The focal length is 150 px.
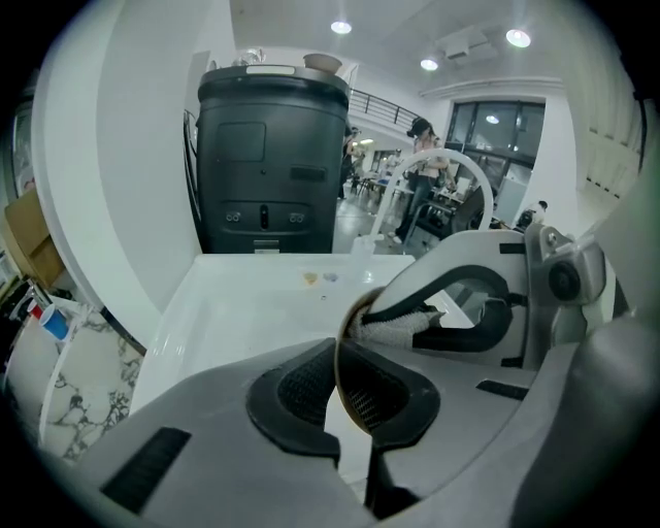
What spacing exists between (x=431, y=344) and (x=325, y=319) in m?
0.325

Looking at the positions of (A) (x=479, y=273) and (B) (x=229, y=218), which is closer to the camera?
(A) (x=479, y=273)

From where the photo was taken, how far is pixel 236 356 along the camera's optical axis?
0.240m

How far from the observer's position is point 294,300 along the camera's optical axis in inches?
14.82

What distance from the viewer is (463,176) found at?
11.416 feet

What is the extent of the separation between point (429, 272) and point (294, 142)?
0.536 m

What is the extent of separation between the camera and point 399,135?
4.142 meters

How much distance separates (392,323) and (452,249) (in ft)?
0.193

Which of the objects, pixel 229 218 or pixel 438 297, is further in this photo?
pixel 229 218

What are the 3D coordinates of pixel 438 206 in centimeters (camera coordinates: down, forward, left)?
(-49.1, 117.4, -90.5)

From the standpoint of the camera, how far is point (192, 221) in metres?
0.333

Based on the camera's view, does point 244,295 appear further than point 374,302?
Yes

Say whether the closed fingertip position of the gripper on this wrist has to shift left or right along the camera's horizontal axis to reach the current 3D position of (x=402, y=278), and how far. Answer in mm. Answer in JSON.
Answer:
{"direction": "right", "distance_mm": 36}

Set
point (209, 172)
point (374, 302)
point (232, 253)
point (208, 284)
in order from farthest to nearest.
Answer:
point (232, 253)
point (209, 172)
point (208, 284)
point (374, 302)

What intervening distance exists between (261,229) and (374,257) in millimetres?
422

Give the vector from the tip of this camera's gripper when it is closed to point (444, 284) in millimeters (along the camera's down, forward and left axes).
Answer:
(-41, -27, -58)

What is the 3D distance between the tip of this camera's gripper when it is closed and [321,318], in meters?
0.285

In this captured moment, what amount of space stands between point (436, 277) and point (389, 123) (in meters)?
6.161

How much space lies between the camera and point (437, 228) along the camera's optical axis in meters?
1.286

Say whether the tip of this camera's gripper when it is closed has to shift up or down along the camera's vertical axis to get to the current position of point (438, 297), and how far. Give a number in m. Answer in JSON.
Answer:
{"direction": "down", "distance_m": 0.050}

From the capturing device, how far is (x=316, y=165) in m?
0.475

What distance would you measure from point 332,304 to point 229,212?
476mm

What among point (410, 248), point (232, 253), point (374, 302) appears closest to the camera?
point (374, 302)

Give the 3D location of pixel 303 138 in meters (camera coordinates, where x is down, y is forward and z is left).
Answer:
(-0.393, 0.413, 0.097)

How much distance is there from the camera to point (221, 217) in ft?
1.589

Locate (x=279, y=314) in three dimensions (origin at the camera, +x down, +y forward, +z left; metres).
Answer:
(0.120, 0.348, 0.128)

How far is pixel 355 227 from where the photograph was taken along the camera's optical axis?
2.169 meters
